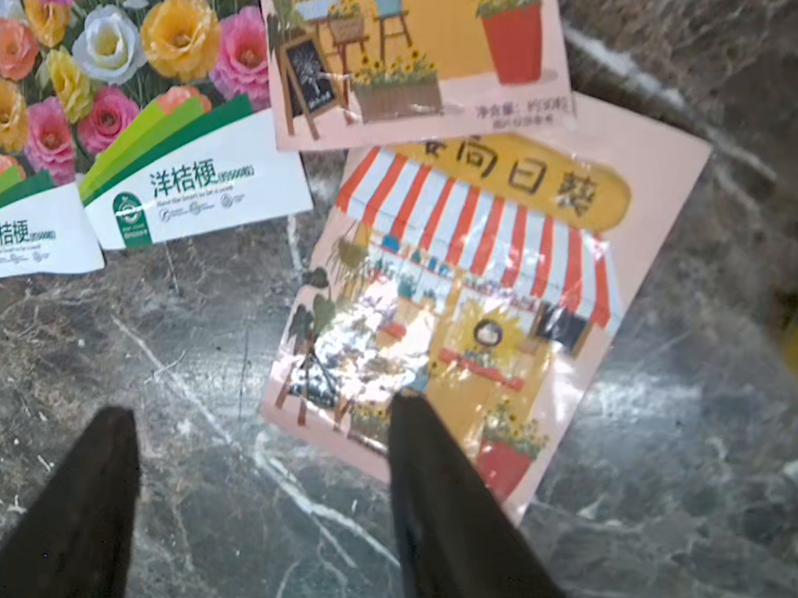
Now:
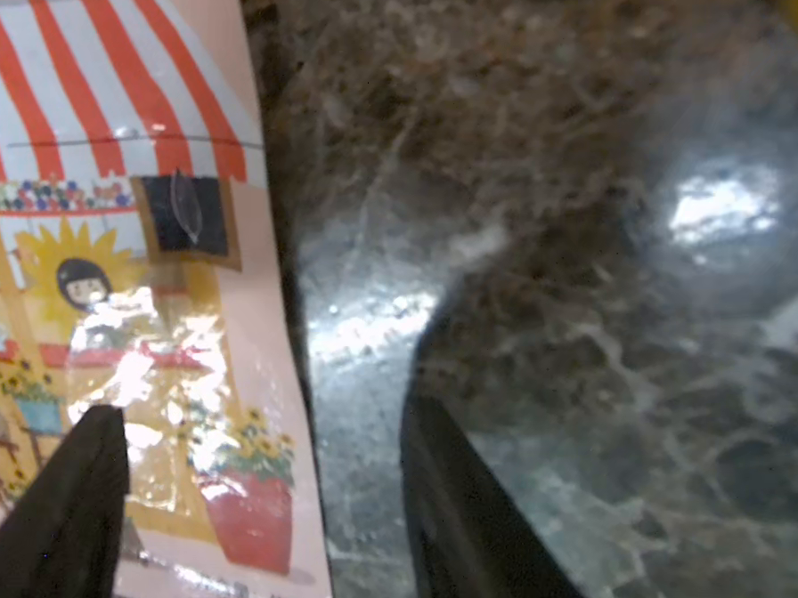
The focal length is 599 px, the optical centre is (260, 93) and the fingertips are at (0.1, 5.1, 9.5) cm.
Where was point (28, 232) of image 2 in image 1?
[477, 300]
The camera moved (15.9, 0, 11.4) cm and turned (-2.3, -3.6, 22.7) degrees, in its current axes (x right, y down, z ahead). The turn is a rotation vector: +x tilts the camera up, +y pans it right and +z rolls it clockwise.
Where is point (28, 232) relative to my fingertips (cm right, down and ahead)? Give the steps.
In image 1: (477, 300)
Lens distortion: small
With the camera's turn undone = (477, 300) rotated by (2.3, 3.6, -22.7) degrees = (578, 171)
Shift in x = 578 - 28 = 550 px
Pixels from centre = 578 - 260 = 318 px
Depth = (focal length * move right - pixels from centre * move ahead) / shift = (599 * 15.9 - 318 * 11.4) / 550 = (9524.1 - 3625.2) / 550 = 5898.9 / 550 = 10.7 cm
Right of the camera ≈ -4.1 cm
Down from the camera ≈ 2.3 cm
Offset = (right, down, depth) - fingertips = (-4.1, 2.3, 10.7) - (0.1, 5.1, 9.5) = (-4.2, -2.8, 1.2) cm
Would closing now pinch that exact spot? no
